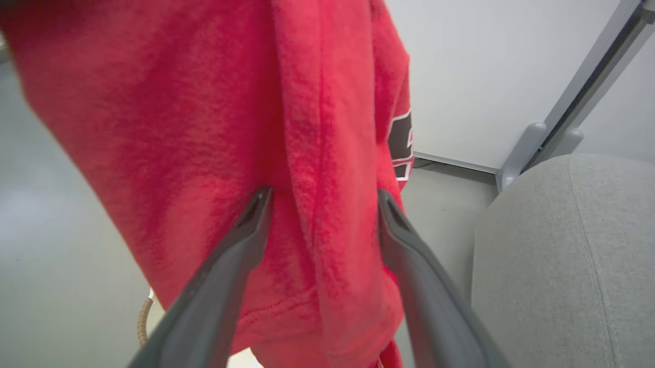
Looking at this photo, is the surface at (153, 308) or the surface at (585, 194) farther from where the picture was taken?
the surface at (153, 308)
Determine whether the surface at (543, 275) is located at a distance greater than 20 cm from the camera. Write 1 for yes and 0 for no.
1
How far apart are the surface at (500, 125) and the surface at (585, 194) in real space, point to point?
36.5 cm
